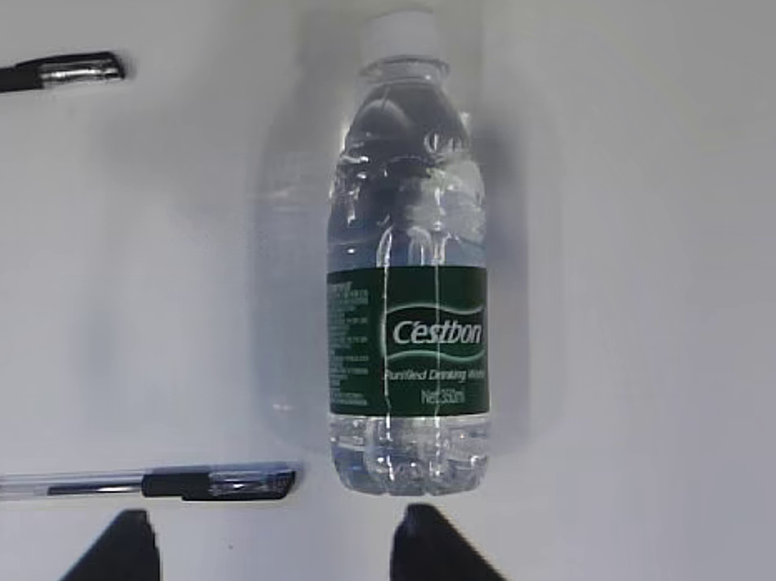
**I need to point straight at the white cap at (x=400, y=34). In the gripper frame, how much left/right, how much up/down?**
0.05 m to the right, 0.06 m up

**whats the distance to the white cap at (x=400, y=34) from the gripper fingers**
0.23 m

